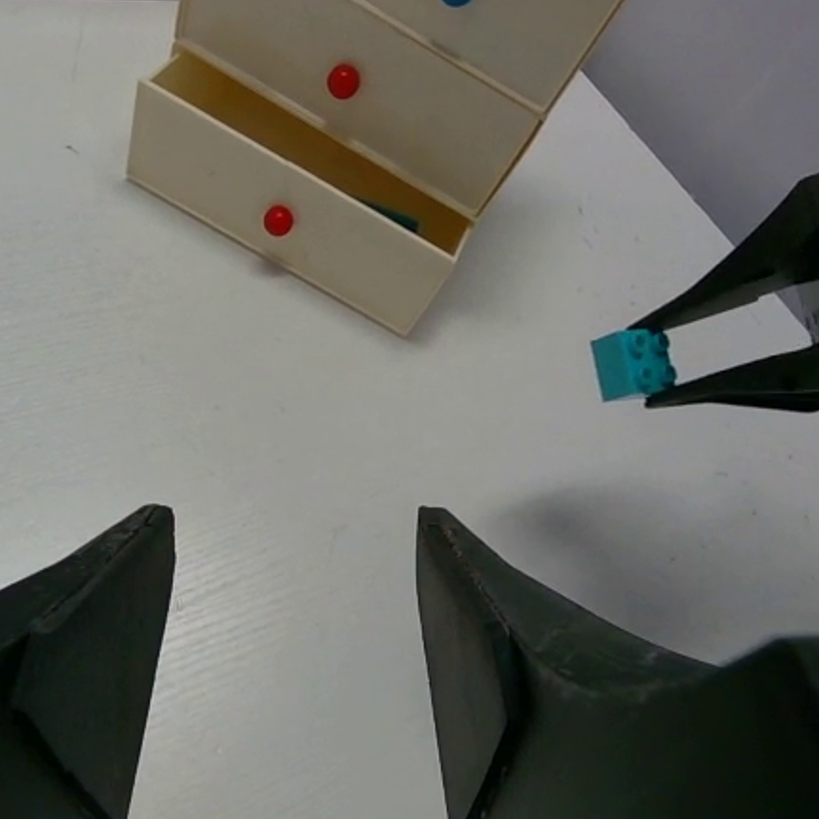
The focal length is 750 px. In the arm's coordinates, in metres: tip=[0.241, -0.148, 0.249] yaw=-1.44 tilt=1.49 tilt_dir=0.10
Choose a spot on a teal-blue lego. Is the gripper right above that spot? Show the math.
Teal-blue lego: pixel (633, 365)
Spot straight below the gripper: (134, 755)
Offset right in the image ≈ 0.195 m
Offset up in the image ≈ 0.162 m
Image right, in the arm's axes = (cos(yaw), sin(yaw)) = (cos(-1.44), sin(-1.44)) = (0.130, -0.991)
Image up, in the arm's axes = (-sin(yaw), cos(yaw)) = (0.991, 0.130)
Move = offset right * image right + offset up * image up = 0.195 * (0.130, -0.991) + 0.162 * (0.991, 0.130) = (0.186, -0.172) m
Goal = tip + move = (0.241, -0.148) + (0.186, -0.172) = (0.427, -0.320) m
Length of the move = sqrt(0.186^2 + (-0.172)^2) = 0.253 m
Lined up (within 0.02 m)? 0.253 >= 0.02, so no
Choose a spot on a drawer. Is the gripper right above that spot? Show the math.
Drawer: pixel (284, 33)
Spot straight below the gripper: (134, 755)
Offset right in the image ≈ 0.014 m
Offset up in the image ≈ 0.378 m
Image right, in the arm's axes = (cos(yaw), sin(yaw)) = (cos(-1.44), sin(-1.44)) = (0.130, -0.991)
Image up, in the arm's axes = (-sin(yaw), cos(yaw)) = (0.991, 0.130)
Move = offset right * image right + offset up * image up = 0.014 * (0.130, -0.991) + 0.378 * (0.991, 0.130) = (0.376, 0.035) m
Goal = tip + move = (0.241, -0.148) + (0.376, 0.035) = (0.617, -0.113) m
Length of the move = sqrt(0.376^2 + 0.035^2) = 0.378 m
Lined up (within 0.02 m)? 0.378 >= 0.02, so no
